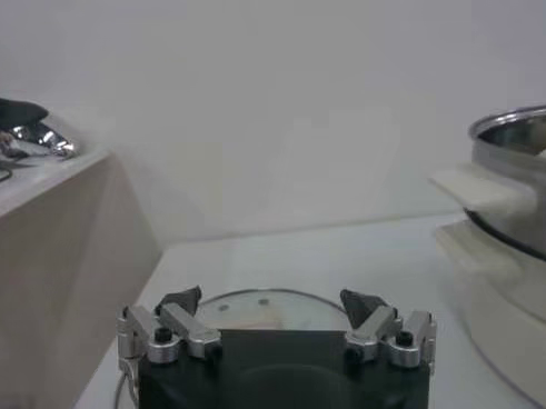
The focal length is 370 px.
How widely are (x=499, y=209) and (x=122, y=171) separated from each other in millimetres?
595

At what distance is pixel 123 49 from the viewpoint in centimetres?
58.8

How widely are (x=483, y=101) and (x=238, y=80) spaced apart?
0.404 meters

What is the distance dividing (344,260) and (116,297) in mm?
494

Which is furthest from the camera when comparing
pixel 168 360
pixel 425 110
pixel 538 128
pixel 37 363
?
pixel 37 363

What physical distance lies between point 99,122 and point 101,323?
441 mm

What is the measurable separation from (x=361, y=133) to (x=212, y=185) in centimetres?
27.9

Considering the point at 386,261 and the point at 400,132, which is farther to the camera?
the point at 400,132

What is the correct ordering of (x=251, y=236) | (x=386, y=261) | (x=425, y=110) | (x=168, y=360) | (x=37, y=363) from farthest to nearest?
(x=37, y=363) > (x=251, y=236) > (x=425, y=110) > (x=386, y=261) > (x=168, y=360)

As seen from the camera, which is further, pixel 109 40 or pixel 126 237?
pixel 126 237

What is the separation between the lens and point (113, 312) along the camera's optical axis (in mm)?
775

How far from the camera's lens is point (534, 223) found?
10.59 inches

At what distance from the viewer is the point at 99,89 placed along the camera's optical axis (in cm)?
61.2

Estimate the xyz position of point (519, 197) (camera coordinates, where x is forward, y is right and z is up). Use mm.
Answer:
(265, 175, 5)

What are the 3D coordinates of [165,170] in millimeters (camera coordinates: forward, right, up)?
(662, -197, 62)

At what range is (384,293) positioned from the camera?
1.601ft

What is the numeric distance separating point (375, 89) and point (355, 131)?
0.244 ft

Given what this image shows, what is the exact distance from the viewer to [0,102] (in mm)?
570

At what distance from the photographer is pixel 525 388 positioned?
0.321 metres

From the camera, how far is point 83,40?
1.917ft

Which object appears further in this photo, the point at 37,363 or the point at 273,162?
the point at 37,363

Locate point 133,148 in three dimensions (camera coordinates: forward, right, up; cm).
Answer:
(64.8, -25.0, 10.1)

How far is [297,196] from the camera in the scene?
0.675 m
